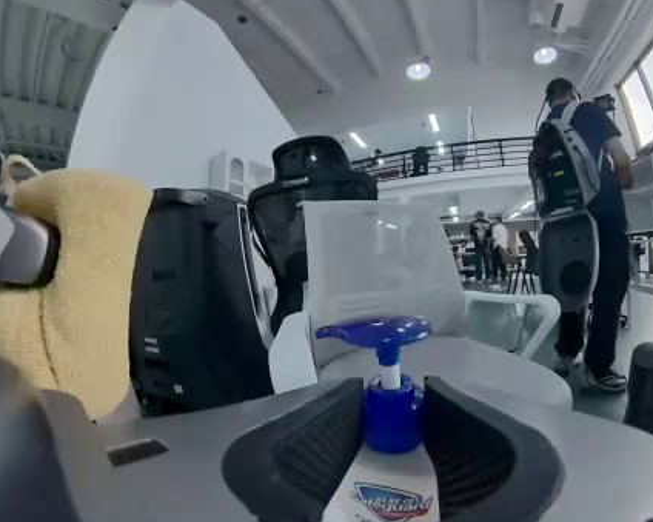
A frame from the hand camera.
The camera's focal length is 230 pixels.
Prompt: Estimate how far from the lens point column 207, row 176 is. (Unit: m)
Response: I'd say 2.342 m.

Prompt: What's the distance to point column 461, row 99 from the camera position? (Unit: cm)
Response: Depth: 444.9 cm.

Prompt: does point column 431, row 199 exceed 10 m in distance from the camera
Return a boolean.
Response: false

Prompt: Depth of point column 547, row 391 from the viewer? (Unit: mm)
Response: Looks like 269 mm.

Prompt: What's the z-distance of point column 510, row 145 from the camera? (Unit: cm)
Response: Maybe 402.4 cm.

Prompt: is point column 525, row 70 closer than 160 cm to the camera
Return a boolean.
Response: false

